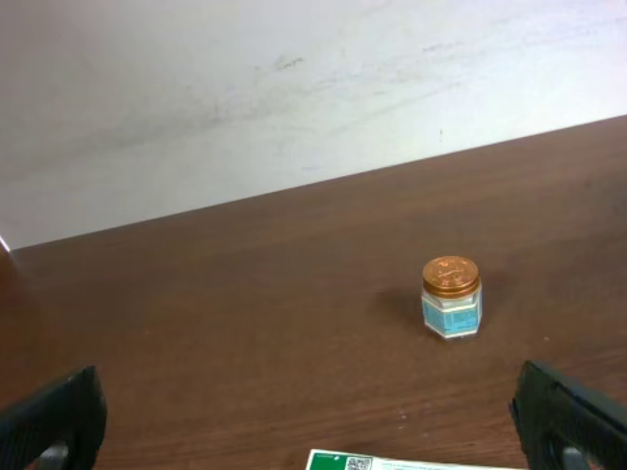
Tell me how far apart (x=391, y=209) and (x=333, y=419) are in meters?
0.285

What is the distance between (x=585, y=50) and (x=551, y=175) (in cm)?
19.3

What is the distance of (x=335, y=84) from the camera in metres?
0.564

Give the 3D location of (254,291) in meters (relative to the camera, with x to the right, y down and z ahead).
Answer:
(-0.060, 0.058, 0.431)

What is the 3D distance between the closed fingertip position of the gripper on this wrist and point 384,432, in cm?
20.0

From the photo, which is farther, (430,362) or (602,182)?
(602,182)

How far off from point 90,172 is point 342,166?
0.371m

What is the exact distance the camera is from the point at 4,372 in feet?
1.342

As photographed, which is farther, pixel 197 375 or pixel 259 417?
pixel 197 375

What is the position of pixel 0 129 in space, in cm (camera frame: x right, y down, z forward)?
(-43.8, -14.7, 58.8)

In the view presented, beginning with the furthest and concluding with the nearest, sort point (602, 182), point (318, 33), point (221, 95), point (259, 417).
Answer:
point (221, 95), point (318, 33), point (602, 182), point (259, 417)

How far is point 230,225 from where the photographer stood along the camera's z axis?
57.5cm

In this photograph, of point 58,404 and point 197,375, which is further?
point 197,375

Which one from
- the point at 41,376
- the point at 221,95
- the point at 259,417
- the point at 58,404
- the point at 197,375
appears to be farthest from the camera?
the point at 221,95

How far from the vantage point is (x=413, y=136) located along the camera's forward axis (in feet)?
1.969

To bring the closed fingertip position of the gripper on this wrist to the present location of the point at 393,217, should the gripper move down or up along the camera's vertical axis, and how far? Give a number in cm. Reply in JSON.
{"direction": "up", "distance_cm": 5.4}

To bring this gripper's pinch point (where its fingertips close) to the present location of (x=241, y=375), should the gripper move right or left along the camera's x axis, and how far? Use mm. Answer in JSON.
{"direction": "left", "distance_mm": 57}

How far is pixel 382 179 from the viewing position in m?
0.588

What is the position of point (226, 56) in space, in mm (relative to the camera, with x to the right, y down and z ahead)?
(-112, -229, 545)

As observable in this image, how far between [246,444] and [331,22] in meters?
0.477

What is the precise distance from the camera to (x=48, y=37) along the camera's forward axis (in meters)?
0.531

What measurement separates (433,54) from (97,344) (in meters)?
0.518

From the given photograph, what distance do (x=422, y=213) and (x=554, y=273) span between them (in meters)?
0.165

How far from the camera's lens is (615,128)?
1.841 feet

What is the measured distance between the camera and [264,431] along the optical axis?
0.288 m

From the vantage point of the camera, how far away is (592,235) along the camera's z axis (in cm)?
38.5

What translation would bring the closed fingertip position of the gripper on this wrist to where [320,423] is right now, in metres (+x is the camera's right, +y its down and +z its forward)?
(0.006, 0.093, 0.188)
